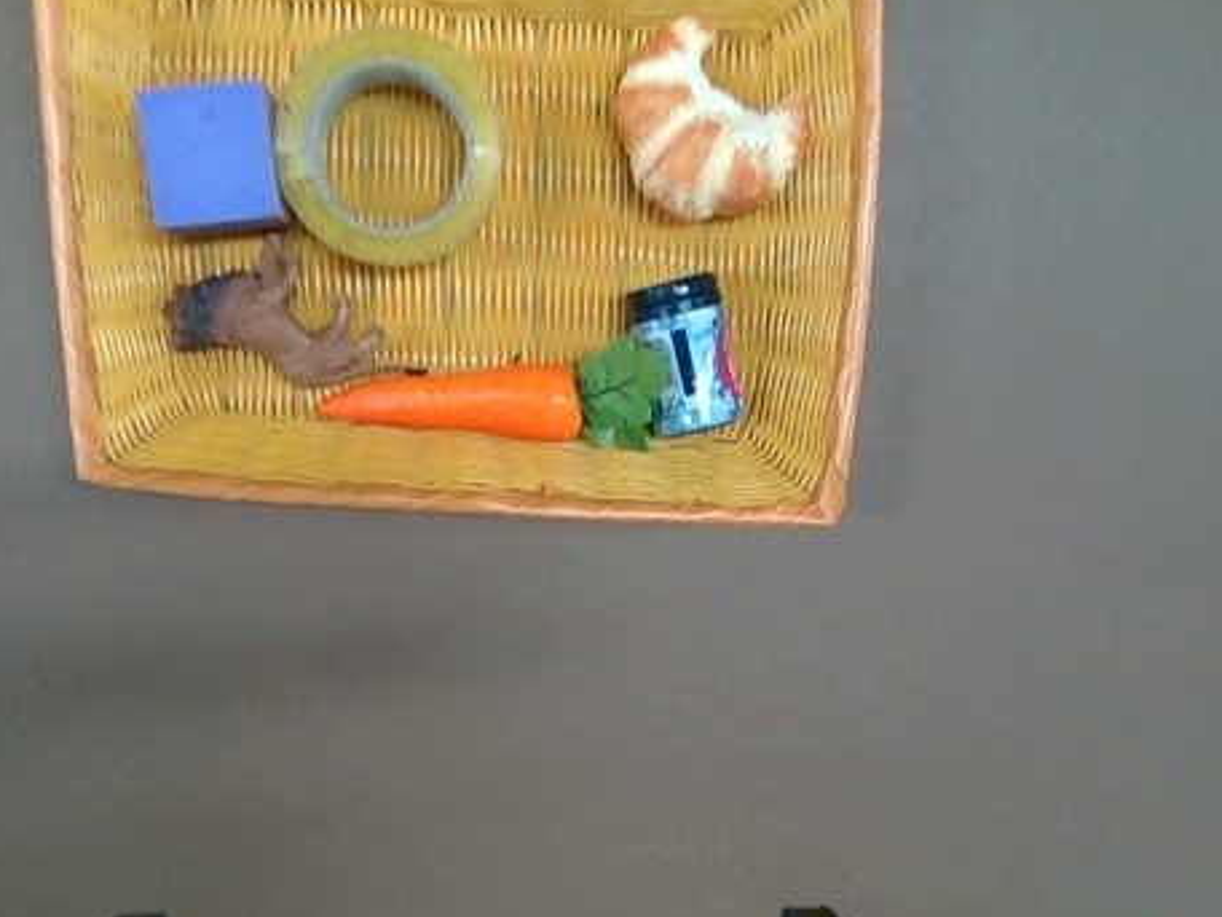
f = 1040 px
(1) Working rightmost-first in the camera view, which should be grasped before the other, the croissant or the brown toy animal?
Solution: the croissant
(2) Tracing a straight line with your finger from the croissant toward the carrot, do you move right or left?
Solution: left
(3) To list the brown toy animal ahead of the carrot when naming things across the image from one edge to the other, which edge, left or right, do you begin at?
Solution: left
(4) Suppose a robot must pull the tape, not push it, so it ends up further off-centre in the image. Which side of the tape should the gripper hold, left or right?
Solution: left
